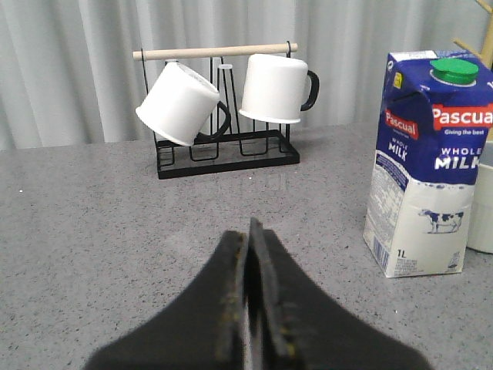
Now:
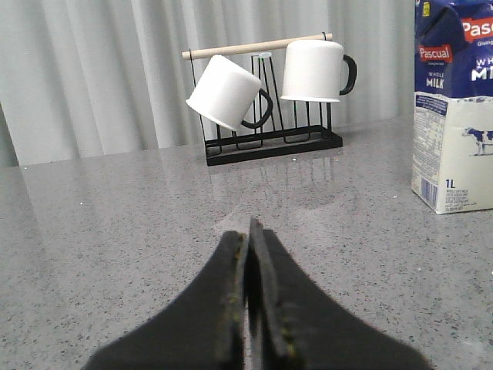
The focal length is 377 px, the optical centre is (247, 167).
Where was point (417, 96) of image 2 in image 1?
[378, 155]
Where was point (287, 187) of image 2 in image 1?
[241, 222]
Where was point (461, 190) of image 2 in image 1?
[410, 259]
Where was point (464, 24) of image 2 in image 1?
[434, 110]
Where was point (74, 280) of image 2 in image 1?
[6, 356]
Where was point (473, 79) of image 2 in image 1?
[436, 168]
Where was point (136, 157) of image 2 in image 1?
[79, 155]
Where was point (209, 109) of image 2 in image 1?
[161, 123]
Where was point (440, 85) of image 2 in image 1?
[402, 156]
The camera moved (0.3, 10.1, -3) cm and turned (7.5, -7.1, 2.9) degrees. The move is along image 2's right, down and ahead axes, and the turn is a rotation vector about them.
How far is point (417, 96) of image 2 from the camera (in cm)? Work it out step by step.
Match in image 1: (378, 155)
Lens distortion: small
With the camera's turn undone = (378, 155) rotated by (-7.5, 7.1, -2.9) degrees = (434, 197)
Shift in y = 197 - 96 = 101 px
Pixels from centre = 197 - 167 = 30 px
Depth = (focal length × move down - pixels from centre × move ahead) / shift = (377 × 10.1 - 30 × (-3)) / 101 = (3807.7 - (-90)) / 101 = 3897.7 / 101 = 38.6 cm
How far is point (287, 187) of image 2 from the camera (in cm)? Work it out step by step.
Match in image 1: (241, 222)
Lens distortion: small
With the camera's turn undone = (241, 222) rotated by (-7.5, 7.1, -2.9) degrees = (293, 273)
Shift in y = 273 - 187 = 86 px
Pixels from centre = 273 - 167 = 106 px
Depth = (focal length × move down - pixels from centre × move ahead) / shift = (377 × 10.1 - 106 × (-3)) / 86 = (3807.7 - (-318)) / 86 = 4125.7 / 86 = 48.0 cm
